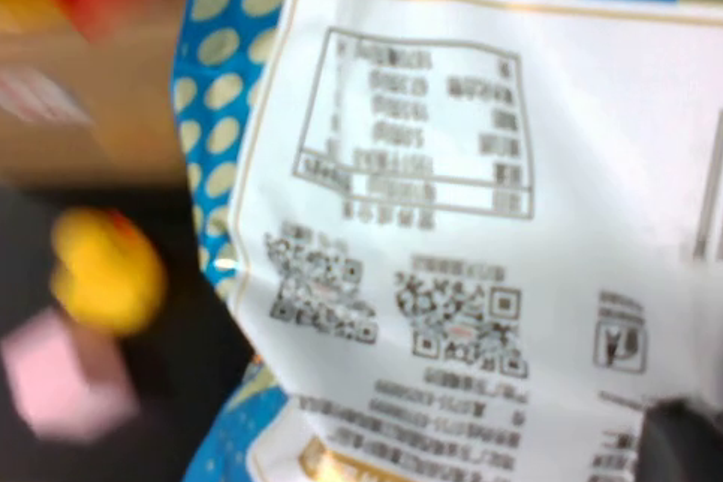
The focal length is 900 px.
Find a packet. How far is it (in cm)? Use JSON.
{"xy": [630, 214], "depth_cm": 10.8}
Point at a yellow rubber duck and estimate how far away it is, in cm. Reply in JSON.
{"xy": [108, 282], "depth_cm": 43.7}
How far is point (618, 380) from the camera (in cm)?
11.7
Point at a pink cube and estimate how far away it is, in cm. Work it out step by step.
Position in the image: (69, 379)
Endpoints: (13, 398), (120, 355)
Apparent span = √((120 − 13)² + (398 − 355)²) = 115 px
True span ≈ 5.5 cm
Depth = focal length × true span / apparent span = 900 × 5.5 / 115 = 43.0 cm
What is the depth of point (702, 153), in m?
0.10
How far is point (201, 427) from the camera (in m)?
0.44
